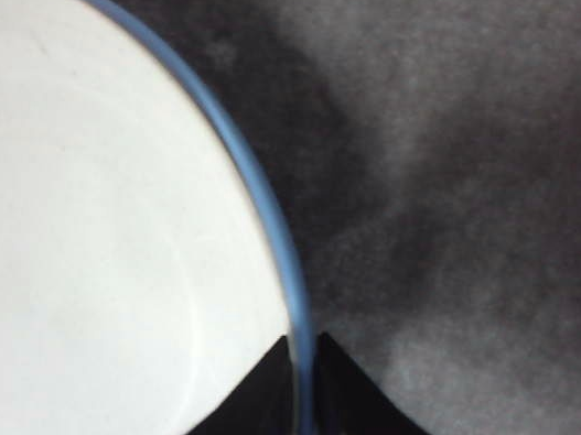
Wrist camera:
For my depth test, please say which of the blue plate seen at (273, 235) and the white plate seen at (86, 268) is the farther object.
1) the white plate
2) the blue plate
1) the white plate
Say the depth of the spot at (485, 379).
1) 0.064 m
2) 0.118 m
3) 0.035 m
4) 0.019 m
2) 0.118 m
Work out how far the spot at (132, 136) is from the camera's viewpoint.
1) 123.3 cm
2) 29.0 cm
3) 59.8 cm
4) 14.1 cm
4) 14.1 cm
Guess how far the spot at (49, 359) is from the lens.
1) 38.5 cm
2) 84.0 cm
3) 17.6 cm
3) 17.6 cm
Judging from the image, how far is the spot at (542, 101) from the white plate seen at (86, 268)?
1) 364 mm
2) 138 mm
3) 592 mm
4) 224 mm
2) 138 mm
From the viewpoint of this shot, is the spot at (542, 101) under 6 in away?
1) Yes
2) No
1) Yes
